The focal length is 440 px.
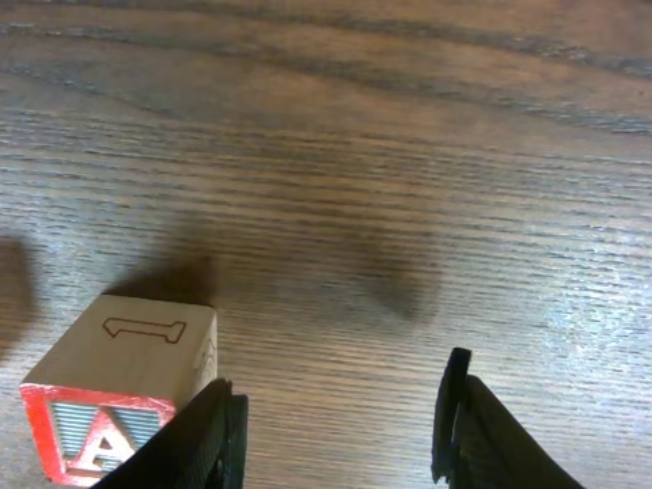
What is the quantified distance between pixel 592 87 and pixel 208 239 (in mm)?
83

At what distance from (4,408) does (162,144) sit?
0.10 metres

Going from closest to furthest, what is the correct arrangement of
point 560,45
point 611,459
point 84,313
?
point 560,45, point 84,313, point 611,459

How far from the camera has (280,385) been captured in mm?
119

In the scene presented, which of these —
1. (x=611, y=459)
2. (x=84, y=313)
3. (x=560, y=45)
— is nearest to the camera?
(x=560, y=45)

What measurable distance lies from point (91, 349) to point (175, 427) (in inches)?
1.40

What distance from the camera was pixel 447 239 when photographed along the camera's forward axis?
9.8 cm

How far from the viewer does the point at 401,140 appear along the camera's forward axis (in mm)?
88

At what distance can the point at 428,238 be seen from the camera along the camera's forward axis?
0.320 feet

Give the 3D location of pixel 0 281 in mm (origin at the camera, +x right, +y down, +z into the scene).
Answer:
(-81, 9, 107)

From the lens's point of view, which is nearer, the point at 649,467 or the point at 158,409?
the point at 158,409

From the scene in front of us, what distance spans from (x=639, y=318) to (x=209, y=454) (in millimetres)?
101

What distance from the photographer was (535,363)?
11.3cm

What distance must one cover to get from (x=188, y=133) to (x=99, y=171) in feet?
0.07

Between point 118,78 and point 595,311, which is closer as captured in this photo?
point 118,78

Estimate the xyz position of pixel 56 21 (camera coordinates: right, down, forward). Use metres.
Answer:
(-0.050, -0.041, 0.080)

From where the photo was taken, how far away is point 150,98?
8.6 cm

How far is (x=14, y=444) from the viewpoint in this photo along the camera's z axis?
135 mm

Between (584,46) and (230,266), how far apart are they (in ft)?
0.27

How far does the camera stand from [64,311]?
0.362ft

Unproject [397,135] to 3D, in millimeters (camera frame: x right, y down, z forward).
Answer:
(14, -22, 88)

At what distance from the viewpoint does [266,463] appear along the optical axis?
0.13 meters
